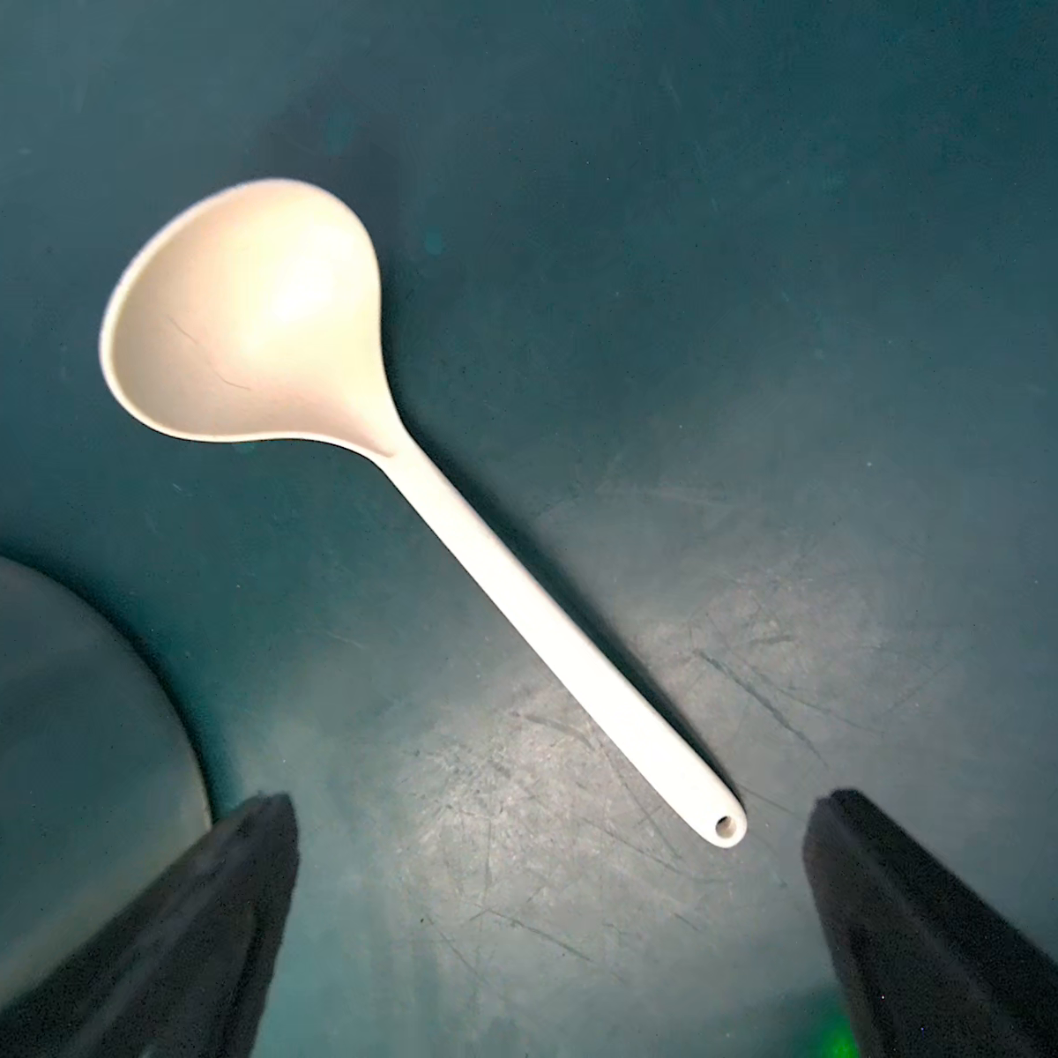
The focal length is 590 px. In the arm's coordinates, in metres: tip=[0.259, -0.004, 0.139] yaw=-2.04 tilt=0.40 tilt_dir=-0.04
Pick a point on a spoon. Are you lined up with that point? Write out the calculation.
Spoon: pixel (519, 606)
Going straight down, the gripper lands at: (615, 611)
Gap right in the picture ~ -0.034 m
Gap up in the picture ~ 0.004 m
Picture right, in the arm's axes = (cos(yaw), sin(yaw)) = (cos(-2.04), sin(-2.04)) = (-0.452, -0.892)
Picture up, in the arm's axes = (-sin(yaw), cos(yaw)) = (0.892, -0.452)
Move = gap right * picture right + gap up * picture up = -0.034 * (-0.452, -0.892) + 0.004 * (0.892, -0.452) = (0.019, 0.029) m
New position = tip + move = (0.259, -0.004) + (0.019, 0.029) = (0.278, 0.025) m
Length of the move = sqrt(0.019**2 + 0.029**2) = 0.035 m
Lined up (within 0.02 m)? 0.035 >= 0.02, so no
